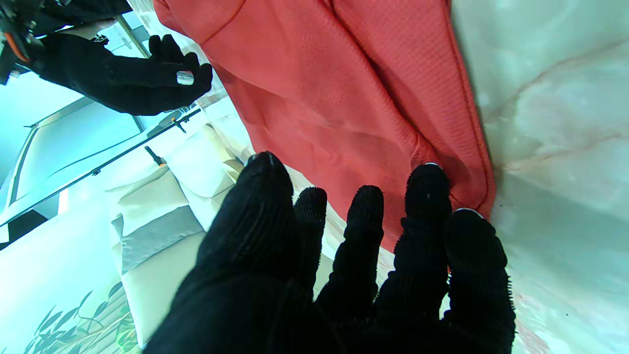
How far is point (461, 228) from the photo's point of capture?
96 mm

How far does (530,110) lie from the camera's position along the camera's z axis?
0.294 ft

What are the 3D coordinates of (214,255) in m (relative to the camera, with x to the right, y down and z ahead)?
(-0.024, 0.017, 0.061)

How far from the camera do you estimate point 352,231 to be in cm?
13.6

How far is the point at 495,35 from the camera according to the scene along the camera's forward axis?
8.4 centimetres

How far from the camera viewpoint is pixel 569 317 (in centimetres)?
13.2

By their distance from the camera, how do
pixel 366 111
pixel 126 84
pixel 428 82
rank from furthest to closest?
pixel 126 84 > pixel 366 111 > pixel 428 82

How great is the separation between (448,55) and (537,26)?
2.5 cm

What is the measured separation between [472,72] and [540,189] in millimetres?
53

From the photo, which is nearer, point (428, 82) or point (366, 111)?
point (428, 82)

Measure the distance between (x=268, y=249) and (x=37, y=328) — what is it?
935mm

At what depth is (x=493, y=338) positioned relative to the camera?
0.285 feet

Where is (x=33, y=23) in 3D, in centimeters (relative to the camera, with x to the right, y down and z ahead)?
(-24.2, -13.4, 22.2)

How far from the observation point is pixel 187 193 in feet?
2.772

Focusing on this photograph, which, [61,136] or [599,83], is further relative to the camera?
[61,136]

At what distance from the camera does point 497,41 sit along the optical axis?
0.085 meters

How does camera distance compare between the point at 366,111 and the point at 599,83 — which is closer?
the point at 599,83

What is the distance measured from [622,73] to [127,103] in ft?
1.180

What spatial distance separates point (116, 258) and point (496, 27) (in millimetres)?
901

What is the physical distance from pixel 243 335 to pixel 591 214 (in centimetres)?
12.1

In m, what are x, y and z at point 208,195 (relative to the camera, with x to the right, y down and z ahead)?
(-0.327, 0.041, 0.798)

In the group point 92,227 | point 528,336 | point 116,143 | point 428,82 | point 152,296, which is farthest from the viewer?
point 116,143

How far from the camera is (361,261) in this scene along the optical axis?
0.126 m
